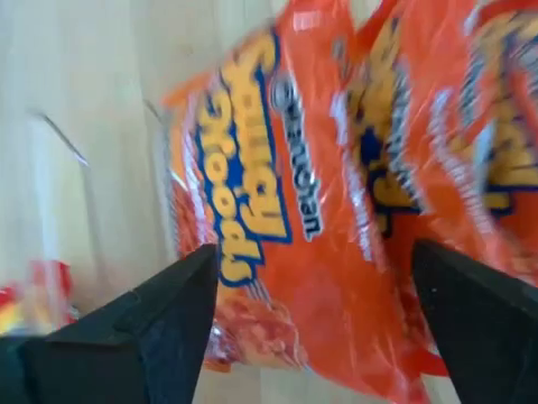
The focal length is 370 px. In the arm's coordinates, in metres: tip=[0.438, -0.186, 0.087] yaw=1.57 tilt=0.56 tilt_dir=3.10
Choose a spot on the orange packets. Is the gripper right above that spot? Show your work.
Orange packets: at (298, 213)
Going straight down, the gripper lands at: (309, 263)
Offset right in the image: about -0.003 m
Offset up in the image: about 0.015 m
Image right, in the arm's axes = (cos(yaw), sin(yaw)) = (cos(1.57), sin(1.57)) = (0.001, 1.000)
Image up, in the arm's axes = (-sin(yaw), cos(yaw)) = (-1.000, 0.001)
Move = offset right * image right + offset up * image up = -0.003 * (0.001, 1.000) + 0.015 * (-1.000, 0.001) = (-0.015, -0.003) m
Target = tip + move = (0.438, -0.186) + (-0.015, -0.003) = (0.423, -0.189) m
Distance to move = sqrt((-0.015)^2 + (-0.003)^2) = 0.015 m
Lined up (within 0.02 m)? 0.015 < 0.02, so yes
